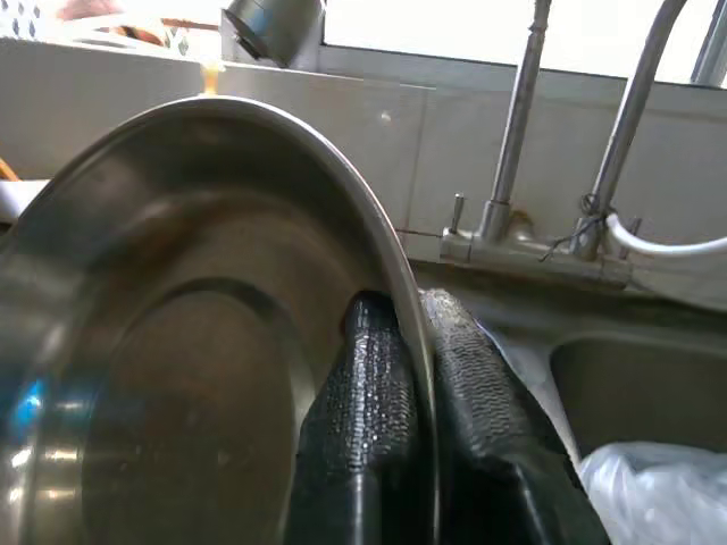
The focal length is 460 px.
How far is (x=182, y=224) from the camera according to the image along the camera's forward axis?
0.165m

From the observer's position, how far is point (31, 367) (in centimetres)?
17.1

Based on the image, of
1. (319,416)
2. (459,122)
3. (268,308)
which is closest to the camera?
(319,416)

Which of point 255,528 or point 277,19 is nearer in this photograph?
point 255,528

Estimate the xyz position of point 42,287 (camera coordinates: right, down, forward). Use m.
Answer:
(-0.120, 0.008, 0.172)

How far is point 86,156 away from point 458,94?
41.1 centimetres

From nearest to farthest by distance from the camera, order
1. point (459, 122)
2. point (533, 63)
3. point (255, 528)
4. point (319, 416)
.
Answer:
point (319, 416)
point (255, 528)
point (533, 63)
point (459, 122)

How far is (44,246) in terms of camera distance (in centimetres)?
16.8

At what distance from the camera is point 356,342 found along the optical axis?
7.4cm

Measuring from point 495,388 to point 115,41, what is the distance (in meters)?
0.938

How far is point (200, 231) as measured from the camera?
0.164m

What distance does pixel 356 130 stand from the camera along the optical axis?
0.518 meters

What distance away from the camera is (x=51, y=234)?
167 millimetres

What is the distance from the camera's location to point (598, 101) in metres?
0.500

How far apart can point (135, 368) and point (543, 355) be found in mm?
326

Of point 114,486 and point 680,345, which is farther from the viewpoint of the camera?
point 680,345

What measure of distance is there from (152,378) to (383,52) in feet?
1.596

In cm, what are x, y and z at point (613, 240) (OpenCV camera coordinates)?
(21.7, -2.2, 40.0)

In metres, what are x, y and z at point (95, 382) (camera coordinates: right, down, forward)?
(-0.101, 0.044, 0.174)

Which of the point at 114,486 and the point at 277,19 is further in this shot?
the point at 277,19

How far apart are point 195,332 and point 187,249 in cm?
3.1

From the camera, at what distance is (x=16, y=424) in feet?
0.547

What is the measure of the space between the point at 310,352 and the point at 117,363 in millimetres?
88
